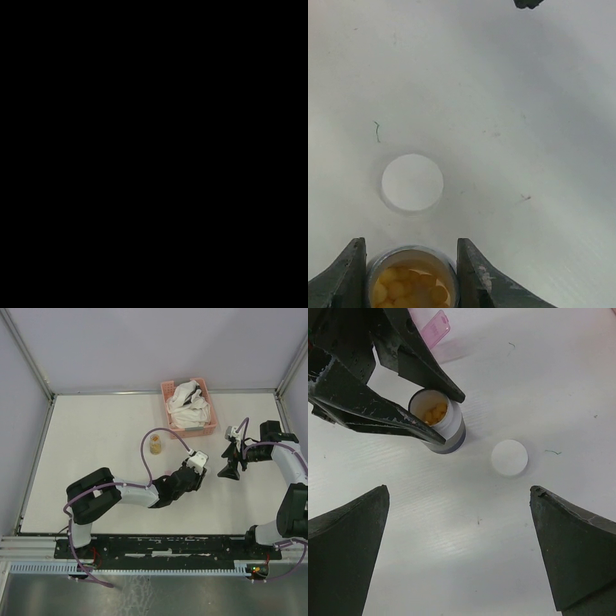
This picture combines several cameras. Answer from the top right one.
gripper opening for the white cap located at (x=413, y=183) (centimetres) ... 3.9
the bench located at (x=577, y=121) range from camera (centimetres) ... 25.6
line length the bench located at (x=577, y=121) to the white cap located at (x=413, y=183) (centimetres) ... 13.1
